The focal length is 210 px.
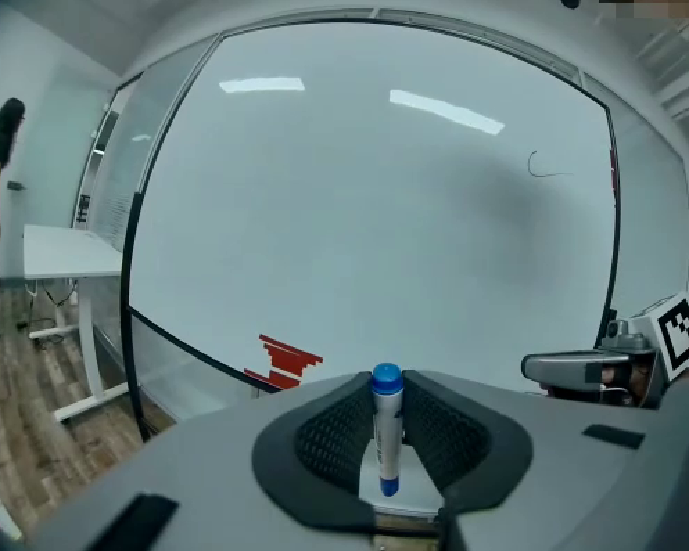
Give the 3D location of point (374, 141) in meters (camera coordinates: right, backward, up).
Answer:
(0.048, -0.333, 0.239)

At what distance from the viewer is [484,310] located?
0.301 m

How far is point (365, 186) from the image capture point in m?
0.338

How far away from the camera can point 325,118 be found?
1.150ft

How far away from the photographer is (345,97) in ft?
1.121

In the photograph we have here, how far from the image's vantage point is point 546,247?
0.272m

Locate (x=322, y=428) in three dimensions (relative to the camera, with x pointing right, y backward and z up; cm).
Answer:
(-1.0, -6.6, -5.5)

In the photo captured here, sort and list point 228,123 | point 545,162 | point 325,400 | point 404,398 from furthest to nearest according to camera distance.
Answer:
point 228,123 > point 545,162 > point 404,398 > point 325,400

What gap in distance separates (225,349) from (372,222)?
0.382m

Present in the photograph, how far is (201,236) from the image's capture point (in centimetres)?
40.7

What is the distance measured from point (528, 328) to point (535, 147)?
1.186ft

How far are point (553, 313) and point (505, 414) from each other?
40.4 centimetres

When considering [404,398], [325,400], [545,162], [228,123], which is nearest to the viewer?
[325,400]

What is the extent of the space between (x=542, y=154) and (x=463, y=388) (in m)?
0.483

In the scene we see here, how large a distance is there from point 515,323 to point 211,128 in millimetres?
767

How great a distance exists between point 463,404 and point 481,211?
342mm

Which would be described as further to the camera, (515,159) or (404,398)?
(515,159)

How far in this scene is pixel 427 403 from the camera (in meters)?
0.078

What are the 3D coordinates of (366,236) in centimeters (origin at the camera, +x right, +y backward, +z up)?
(3.6, -33.9, 6.5)

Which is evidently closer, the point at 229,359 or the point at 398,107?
the point at 398,107

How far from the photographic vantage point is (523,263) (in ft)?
0.931

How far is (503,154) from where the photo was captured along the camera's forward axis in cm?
28.4
